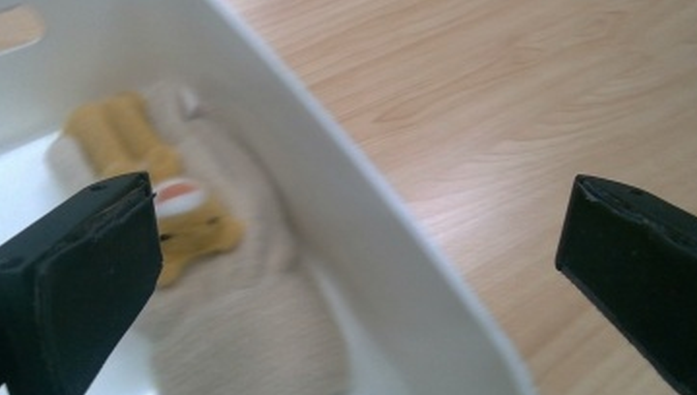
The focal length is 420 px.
Seen from the camera, the cream knitted cloth @ (241, 324) lies at a depth of 18.0 centimeters.
distance from point (597, 22) to the cream knitted cloth @ (241, 324) is roughly 36.8 centimeters
The real-world distance between point (682, 138) and point (12, 225) is approximately 41.4 centimeters.
Between point (597, 22) and point (682, 138), the one that lies farther from the camera is point (597, 22).
From the lens, point (624, 138) is about 29.3 centimeters away.
Measured in 3D, the distance from point (539, 235) to point (512, 227) is 1.6 centimeters.
